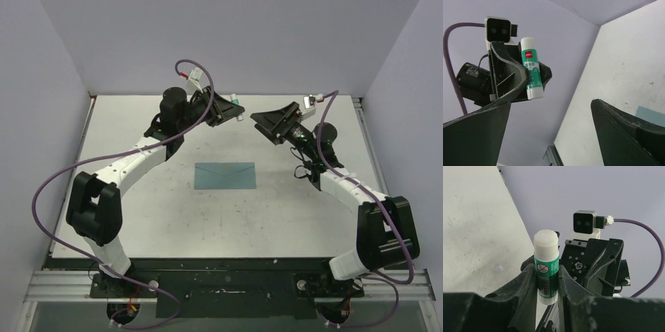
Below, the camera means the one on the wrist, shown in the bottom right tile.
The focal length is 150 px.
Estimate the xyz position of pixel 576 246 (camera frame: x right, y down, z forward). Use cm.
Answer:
(4.3, -0.5, 28.8)

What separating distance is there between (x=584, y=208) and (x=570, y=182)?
0.12 m

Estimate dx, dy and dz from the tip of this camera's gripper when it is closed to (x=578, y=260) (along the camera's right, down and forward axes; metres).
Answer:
(0.052, 0.003, 0.124)

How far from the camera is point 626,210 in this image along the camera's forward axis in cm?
63.5

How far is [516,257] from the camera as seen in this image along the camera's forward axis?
59.5 cm

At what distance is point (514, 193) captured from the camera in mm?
733

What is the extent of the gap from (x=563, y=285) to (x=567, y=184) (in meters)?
0.65

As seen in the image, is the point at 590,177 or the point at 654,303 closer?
the point at 654,303

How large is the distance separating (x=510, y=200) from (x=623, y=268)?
555 mm

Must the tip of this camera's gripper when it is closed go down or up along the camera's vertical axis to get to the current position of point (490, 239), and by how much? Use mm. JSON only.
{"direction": "up", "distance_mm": 52}

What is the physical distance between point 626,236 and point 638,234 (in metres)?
0.05

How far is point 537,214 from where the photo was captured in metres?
0.74

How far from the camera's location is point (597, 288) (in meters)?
0.21

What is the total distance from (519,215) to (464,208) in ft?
0.90

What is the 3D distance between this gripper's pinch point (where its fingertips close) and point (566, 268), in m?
0.12

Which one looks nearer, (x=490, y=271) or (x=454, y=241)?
(x=454, y=241)

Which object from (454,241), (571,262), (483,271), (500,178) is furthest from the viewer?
(500,178)

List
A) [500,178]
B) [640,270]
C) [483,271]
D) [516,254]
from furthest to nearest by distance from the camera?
[640,270]
[500,178]
[516,254]
[483,271]

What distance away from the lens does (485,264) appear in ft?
1.49

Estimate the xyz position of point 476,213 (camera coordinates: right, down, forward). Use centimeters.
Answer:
(-24.8, -11.4, 47.7)

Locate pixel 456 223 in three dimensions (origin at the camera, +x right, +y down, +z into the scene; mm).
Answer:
(-268, -70, 406)

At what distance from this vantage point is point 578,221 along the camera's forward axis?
0.30 meters

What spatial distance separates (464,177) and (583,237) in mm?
437

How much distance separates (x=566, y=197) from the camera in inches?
26.67

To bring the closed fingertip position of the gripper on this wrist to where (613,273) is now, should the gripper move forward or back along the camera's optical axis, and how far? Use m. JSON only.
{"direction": "forward", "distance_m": 0.085}

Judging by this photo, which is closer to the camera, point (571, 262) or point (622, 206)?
point (571, 262)

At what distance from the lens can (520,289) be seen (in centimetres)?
8.3
